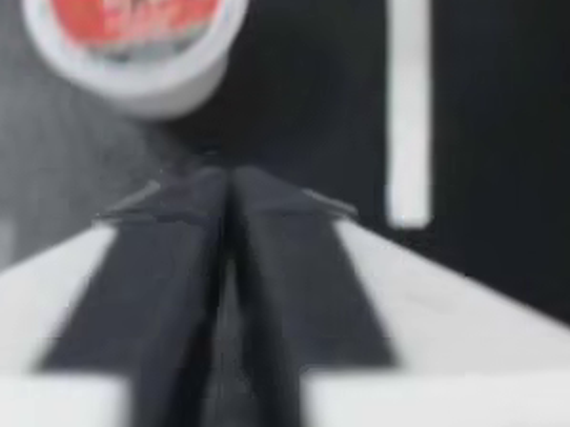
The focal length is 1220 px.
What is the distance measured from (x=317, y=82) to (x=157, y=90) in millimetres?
53

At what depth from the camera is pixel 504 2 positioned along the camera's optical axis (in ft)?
1.01

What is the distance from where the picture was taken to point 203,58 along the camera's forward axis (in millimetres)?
265

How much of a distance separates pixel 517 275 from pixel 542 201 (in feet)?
0.06

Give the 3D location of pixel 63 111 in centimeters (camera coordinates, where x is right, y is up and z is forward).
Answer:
(-5.6, 2.6, 30.3)

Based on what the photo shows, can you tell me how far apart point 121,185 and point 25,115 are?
0.03 metres

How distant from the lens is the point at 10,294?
0.273 ft

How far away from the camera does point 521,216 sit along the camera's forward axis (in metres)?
0.29

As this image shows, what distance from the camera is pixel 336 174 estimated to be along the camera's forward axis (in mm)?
297

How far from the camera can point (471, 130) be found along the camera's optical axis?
0.30 m

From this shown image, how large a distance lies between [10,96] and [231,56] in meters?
0.06

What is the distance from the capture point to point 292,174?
29.8 centimetres

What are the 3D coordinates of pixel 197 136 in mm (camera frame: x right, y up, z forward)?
(-22, 19, 301)

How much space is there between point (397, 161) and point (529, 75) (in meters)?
0.04

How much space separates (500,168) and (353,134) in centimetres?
3.6

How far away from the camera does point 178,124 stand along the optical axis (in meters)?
0.30

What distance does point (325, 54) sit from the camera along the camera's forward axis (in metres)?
0.30

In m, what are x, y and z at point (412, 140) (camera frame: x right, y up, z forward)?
(0.031, 0.018, 0.298)
